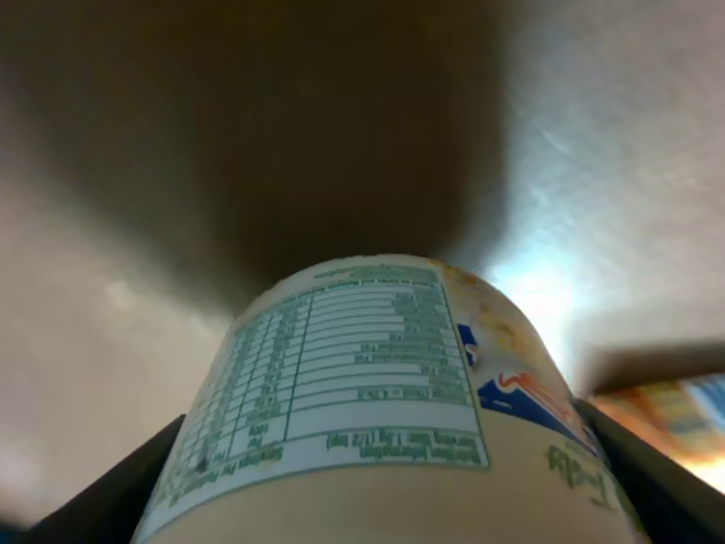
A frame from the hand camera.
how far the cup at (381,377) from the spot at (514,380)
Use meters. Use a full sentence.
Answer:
The straight-line distance between the cup at (381,377) and the spot at (514,380) is 0.018 meters.
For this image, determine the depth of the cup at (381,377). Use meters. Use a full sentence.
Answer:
Judging by eye, the cup at (381,377) is 0.060 meters from the camera.
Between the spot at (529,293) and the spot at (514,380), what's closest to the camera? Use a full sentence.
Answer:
Of the spot at (529,293) and the spot at (514,380), the shallower in depth is the spot at (514,380).
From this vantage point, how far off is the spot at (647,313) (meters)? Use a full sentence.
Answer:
Looking through the camera, the spot at (647,313) is about 0.121 meters away.
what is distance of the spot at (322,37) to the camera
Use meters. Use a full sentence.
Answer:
Measured from the camera, the spot at (322,37) is 0.069 meters away.
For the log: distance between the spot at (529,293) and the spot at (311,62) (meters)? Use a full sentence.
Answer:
The estimated distance from the spot at (311,62) to the spot at (529,293) is 0.071 meters.
